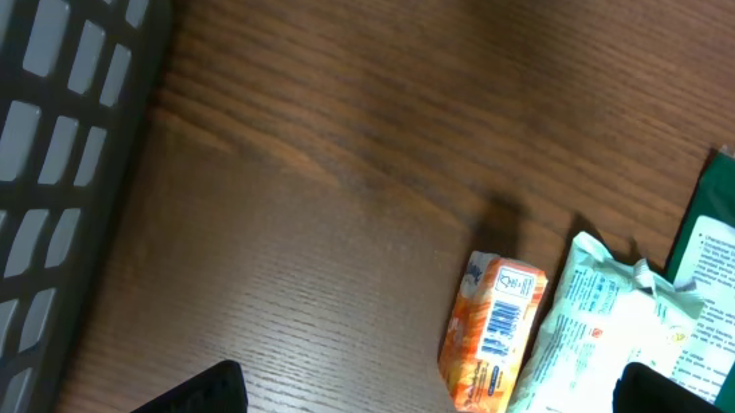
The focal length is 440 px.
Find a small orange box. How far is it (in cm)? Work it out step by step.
Pixel: (502, 286)
Opposite edges: (463, 410), (510, 260)
Apparent size = √((510 − 463)² + (410 − 260)²) = 157 px
True size ≈ 7.4 cm
Distance from the camera = focal length × true size ÷ apparent size = 440 × 7.4 ÷ 157 = 20.7 cm
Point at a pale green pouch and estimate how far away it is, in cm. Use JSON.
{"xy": [618, 322], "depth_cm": 23.4}
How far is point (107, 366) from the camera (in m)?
0.236
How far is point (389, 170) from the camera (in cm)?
24.9
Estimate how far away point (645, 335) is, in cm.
23.5
